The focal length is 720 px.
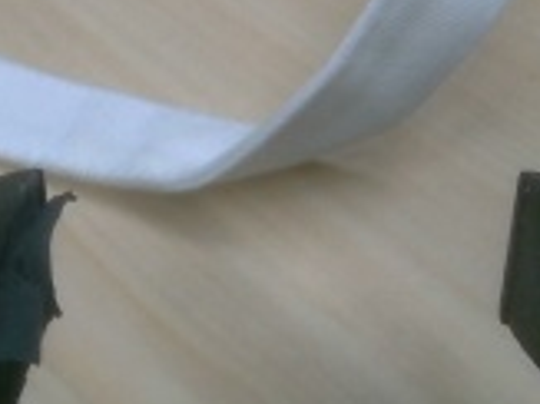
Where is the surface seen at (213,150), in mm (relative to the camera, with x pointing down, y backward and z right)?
(-11, -149, -12)

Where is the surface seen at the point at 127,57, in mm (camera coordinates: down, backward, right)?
(-33, -162, -33)

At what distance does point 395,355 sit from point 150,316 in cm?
4.6

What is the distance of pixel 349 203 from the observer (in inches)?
5.77

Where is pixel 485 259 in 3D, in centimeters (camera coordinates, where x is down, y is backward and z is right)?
(1.1, -14.2, 4.1)

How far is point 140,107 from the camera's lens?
0.506 ft

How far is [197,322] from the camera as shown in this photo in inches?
5.37

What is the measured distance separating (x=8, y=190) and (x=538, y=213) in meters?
0.064

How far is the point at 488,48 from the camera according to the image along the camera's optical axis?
0.161 metres

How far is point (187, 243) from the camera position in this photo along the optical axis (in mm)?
143

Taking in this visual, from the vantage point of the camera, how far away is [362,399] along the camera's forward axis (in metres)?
0.130

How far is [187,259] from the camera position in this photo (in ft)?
0.465

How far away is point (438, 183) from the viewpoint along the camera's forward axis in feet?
0.485

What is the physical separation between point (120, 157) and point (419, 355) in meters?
0.070

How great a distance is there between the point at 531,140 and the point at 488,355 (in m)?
0.046

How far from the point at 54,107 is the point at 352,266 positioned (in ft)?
0.239

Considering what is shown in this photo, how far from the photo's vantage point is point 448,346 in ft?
0.440
